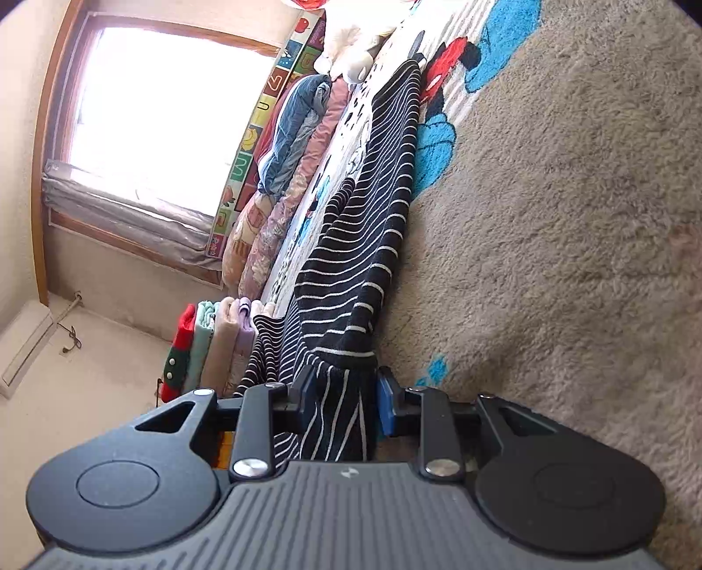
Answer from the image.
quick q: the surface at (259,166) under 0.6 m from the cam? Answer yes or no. no
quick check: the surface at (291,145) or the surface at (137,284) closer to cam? surface at (291,145)
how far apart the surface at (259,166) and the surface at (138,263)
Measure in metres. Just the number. 1.31
